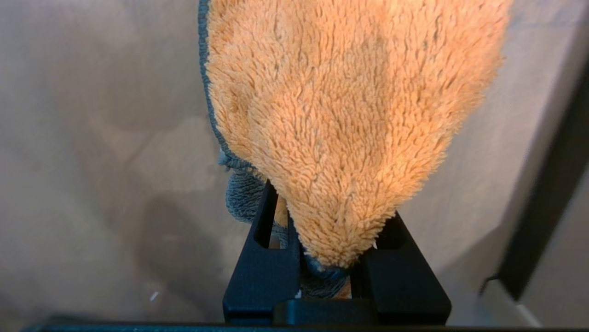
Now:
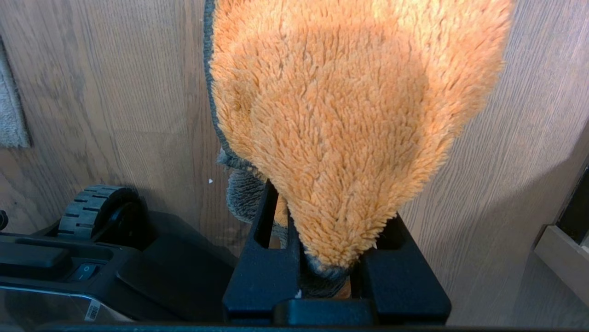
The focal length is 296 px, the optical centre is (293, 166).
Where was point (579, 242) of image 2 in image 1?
[516, 300]
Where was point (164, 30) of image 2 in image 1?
[64, 175]
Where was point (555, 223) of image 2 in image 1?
[495, 275]
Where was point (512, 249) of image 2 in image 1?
[461, 301]
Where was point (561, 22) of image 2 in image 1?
[475, 118]
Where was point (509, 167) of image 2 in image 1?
[448, 240]
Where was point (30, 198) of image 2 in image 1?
out of view
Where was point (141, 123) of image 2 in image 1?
[61, 262]
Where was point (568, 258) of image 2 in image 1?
[508, 315]
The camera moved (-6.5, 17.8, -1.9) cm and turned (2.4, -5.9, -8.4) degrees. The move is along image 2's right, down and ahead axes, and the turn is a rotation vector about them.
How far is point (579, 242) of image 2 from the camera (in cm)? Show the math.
Match in image 1: (516, 300)
Lens distortion: too large to triangulate
Depth ≈ 45.1 cm
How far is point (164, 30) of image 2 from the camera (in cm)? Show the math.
Match in image 1: (64, 175)
Lens distortion: small
Corrected for the turn = (64, 175) rotated by (-2.4, 5.9, 8.4) degrees = (109, 157)
Disparity in y = 157 - 30 = 127 px
Pixels from centre = 157 - 166 = -9 px
Depth = (focal length * move down - pixels from centre * move ahead) / disparity = (296 * 17.8 - (-9) * (-1.9)) / 127 = (5268.8 - 17.1) / 127 = 5251.7 / 127 = 41.4 cm
